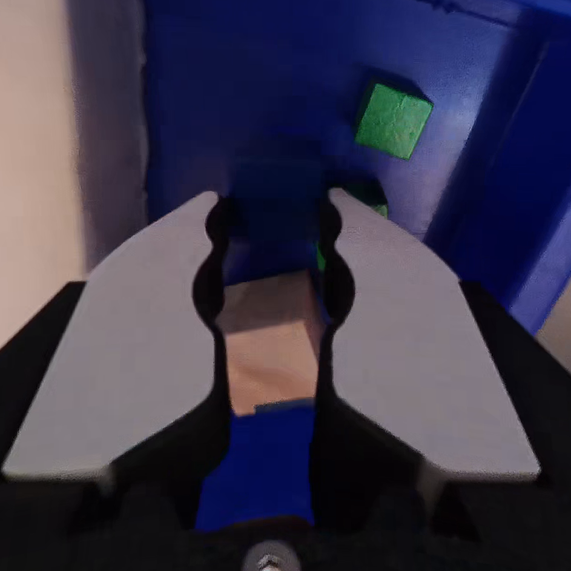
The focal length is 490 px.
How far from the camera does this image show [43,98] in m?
0.12

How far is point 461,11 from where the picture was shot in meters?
0.15

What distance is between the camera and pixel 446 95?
0.546 feet

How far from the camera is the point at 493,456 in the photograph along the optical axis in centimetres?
6.7

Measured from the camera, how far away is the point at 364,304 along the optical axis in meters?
0.09

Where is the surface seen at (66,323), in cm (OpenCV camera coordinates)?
(-3.8, 0.6, 8.5)

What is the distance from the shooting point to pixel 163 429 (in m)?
0.07

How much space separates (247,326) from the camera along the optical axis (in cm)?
18.2

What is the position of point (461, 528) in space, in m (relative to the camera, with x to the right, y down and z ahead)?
(0.022, 0.029, 0.064)

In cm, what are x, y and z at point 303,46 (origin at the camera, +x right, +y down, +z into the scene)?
(0.6, -8.4, 16.1)

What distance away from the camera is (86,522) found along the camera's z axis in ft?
0.21

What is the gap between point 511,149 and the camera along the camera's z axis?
0.547 feet
